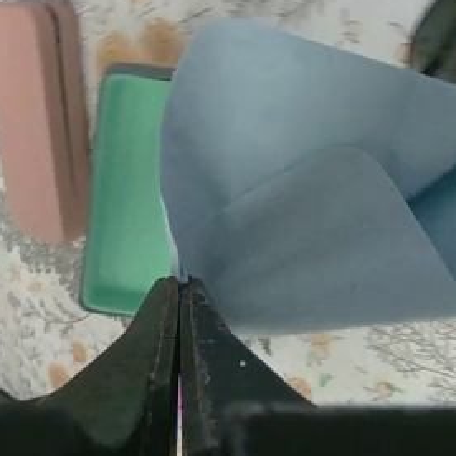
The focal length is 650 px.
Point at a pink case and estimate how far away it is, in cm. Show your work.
Location: (30, 37)
Endpoints: (26, 2), (51, 242)
Apparent size = √((51 - 26)² + (242 - 2)²) = 241 px
Physical size ≈ 16.0 cm
Depth = focal length · physical size / apparent size = 650 · 16.0 / 241 = 43.2 cm
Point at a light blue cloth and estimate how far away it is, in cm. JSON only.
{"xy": [337, 184], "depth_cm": 16.2}
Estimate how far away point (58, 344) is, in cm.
55.5
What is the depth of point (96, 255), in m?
0.386
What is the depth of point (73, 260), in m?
0.498
